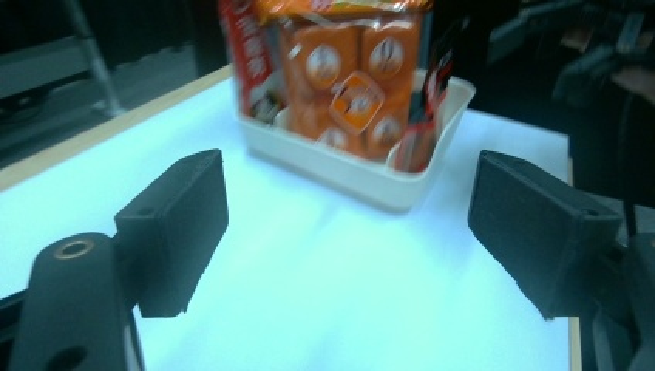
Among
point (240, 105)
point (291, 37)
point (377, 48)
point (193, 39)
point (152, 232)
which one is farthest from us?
point (193, 39)

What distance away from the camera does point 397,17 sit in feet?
1.081

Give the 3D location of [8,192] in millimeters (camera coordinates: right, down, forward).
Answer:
(-321, 7, 336)

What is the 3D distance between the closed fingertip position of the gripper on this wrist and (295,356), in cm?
17.1

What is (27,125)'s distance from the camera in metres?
1.614

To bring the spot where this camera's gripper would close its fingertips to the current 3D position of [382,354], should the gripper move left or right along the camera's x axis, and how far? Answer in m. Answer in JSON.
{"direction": "right", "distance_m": 0.033}

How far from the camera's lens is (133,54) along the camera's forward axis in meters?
2.169

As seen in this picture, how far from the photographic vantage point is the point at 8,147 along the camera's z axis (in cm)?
147.5

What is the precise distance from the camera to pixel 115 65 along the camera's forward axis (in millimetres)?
2098

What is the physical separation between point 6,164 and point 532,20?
186.9 cm

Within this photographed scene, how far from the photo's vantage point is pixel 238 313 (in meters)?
0.249

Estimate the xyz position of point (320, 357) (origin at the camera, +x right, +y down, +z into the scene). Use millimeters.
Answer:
(-5, 117, 227)

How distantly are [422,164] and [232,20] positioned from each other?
217 millimetres

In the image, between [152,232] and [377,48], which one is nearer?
[152,232]

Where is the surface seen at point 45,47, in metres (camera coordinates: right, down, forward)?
(-1.198, -0.590, 1.416)

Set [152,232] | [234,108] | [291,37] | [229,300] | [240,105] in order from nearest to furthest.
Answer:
[152,232]
[229,300]
[291,37]
[240,105]
[234,108]

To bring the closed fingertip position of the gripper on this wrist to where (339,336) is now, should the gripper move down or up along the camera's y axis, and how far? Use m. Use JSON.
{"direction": "down", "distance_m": 0.112}

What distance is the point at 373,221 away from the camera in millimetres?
326

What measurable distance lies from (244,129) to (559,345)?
341 mm

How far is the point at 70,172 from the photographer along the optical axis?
1.188 feet

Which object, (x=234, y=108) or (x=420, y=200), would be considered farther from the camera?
(x=234, y=108)

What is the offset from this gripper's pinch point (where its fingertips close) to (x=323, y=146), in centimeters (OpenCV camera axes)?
(-0.8, -3.7, 24.7)

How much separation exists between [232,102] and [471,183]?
34.7 centimetres

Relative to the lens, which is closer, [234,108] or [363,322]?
[363,322]

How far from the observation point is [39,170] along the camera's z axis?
36.9 cm

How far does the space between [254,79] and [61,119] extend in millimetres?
1839

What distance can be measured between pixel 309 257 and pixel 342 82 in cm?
17.4
